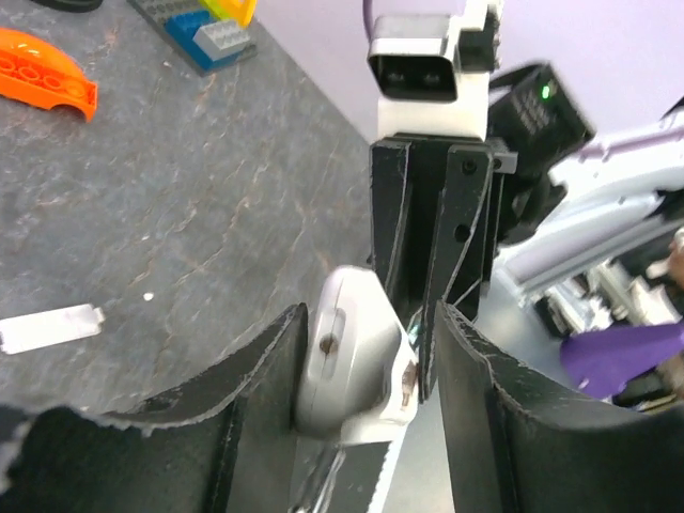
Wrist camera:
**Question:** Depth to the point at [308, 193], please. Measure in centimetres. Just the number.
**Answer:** 58.3

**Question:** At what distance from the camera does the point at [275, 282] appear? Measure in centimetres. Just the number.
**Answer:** 48.0

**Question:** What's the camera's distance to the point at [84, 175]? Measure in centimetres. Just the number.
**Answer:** 40.1

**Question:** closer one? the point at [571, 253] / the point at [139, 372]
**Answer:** point at [139, 372]

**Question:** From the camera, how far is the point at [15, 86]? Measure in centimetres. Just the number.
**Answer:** 38.0

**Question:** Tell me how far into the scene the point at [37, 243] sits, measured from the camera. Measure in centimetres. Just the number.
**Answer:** 35.2

